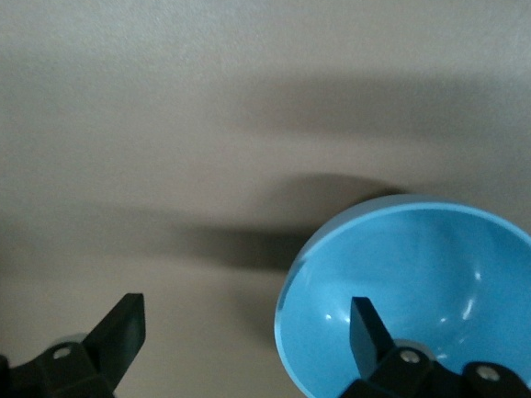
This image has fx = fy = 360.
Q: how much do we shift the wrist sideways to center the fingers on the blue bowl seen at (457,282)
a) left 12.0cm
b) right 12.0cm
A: b)
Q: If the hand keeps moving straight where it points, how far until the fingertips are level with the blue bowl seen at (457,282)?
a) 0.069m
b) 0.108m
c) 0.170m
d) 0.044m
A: d)
